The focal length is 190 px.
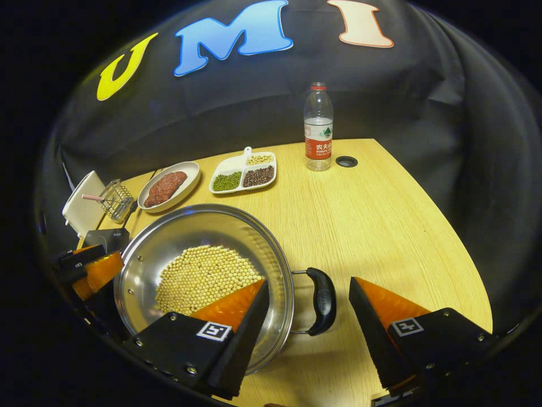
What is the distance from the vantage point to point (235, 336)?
0.228 ft

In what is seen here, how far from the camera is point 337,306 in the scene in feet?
0.57

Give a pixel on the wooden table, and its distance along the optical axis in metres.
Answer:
[381,225], 0.247 metres

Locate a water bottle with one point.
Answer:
(318, 135)

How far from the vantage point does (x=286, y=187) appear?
0.37 meters

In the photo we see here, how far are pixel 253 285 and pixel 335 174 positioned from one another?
32.1cm

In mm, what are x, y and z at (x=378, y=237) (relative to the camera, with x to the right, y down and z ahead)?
(159, 59, 233)

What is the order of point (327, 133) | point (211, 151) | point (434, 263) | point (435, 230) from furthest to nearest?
point (211, 151) > point (327, 133) > point (435, 230) > point (434, 263)

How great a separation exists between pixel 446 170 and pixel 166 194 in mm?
916

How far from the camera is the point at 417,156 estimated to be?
0.46m

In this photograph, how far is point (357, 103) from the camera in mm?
405

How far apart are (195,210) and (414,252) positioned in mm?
338

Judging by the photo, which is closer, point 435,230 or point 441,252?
point 441,252

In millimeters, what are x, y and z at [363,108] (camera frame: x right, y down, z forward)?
(255, -322, 413)

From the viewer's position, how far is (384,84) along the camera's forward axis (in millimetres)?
337

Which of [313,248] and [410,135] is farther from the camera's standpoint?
[410,135]

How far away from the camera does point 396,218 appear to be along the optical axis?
24.9 cm

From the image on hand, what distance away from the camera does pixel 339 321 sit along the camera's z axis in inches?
6.21

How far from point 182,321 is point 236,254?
189 mm
